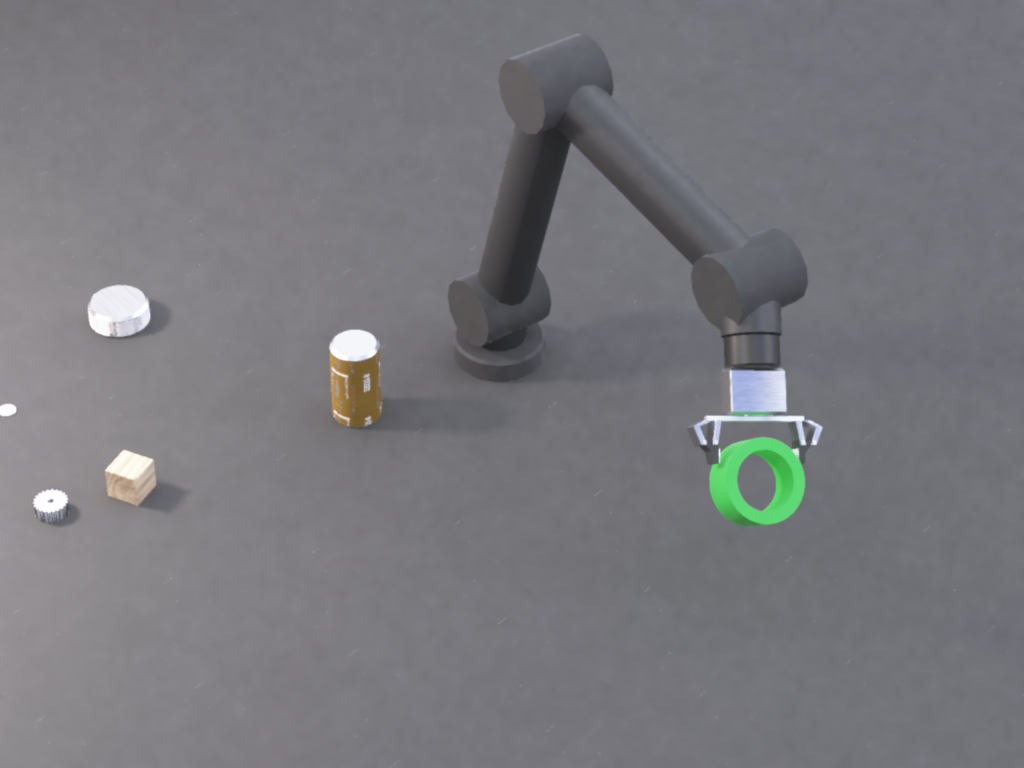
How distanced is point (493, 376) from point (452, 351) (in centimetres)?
9.2

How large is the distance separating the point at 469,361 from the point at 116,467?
519 mm

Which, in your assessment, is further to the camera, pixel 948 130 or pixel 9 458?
pixel 948 130

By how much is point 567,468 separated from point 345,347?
33.5 cm

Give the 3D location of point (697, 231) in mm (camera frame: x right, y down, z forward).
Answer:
(226, -186, 3061)

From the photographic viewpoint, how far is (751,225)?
376.5cm

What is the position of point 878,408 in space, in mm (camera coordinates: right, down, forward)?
(501, 33, 3430)

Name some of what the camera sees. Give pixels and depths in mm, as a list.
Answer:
- cube (130,477): 3236 mm

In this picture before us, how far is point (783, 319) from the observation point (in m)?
3.58

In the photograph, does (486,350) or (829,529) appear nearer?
(829,529)

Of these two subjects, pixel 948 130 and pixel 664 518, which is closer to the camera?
pixel 664 518

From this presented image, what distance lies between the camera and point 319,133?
395.0 centimetres

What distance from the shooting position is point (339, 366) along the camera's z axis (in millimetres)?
3325

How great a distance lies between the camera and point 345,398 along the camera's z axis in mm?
3354

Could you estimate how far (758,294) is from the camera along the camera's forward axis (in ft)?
9.97

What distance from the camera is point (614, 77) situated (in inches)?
160.88

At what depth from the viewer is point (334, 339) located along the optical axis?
3340 mm

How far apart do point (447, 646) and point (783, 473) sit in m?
0.46
